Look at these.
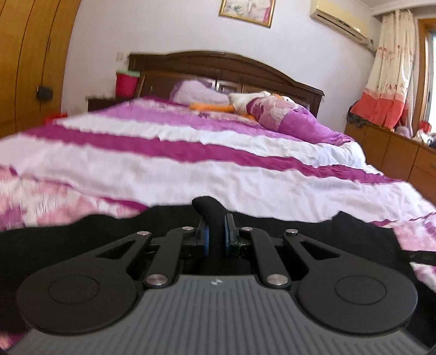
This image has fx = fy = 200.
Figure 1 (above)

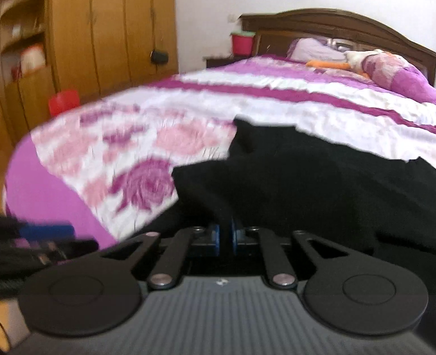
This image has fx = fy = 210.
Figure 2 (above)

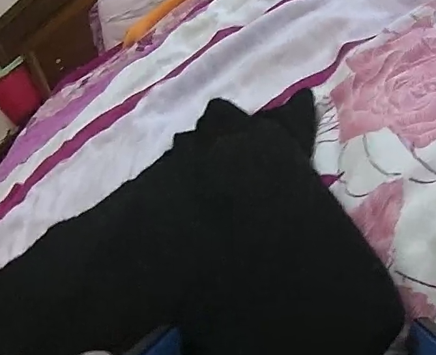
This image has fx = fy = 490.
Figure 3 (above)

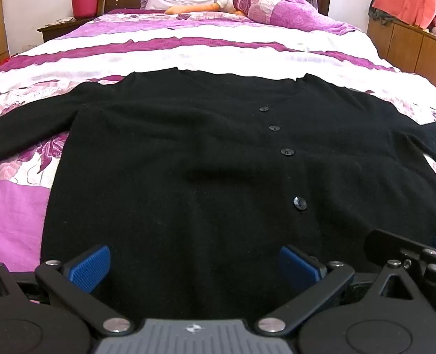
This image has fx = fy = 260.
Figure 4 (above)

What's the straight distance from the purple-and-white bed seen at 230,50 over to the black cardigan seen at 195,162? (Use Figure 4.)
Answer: 42.1 cm
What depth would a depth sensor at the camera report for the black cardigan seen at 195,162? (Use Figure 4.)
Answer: 23.2 cm
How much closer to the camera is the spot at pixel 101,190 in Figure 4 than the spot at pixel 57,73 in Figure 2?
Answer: 100.4 cm
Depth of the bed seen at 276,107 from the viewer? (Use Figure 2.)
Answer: 43.3 cm
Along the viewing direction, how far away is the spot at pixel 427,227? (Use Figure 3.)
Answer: 15.1 cm
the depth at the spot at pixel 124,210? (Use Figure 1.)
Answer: 24.8 cm
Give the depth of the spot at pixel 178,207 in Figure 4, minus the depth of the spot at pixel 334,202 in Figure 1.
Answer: -17.7 cm
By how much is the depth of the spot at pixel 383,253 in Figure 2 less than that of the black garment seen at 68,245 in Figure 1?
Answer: 3.3 cm
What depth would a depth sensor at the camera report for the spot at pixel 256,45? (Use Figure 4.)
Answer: 65.3 cm
